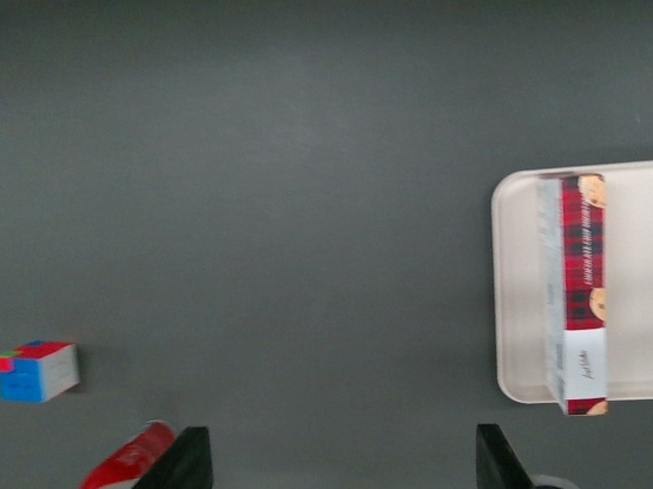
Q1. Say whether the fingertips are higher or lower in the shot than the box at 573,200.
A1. lower

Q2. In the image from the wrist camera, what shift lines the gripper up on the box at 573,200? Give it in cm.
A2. right by 19.2 / up by 8.2

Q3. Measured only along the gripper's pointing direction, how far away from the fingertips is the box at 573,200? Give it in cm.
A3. 25.9

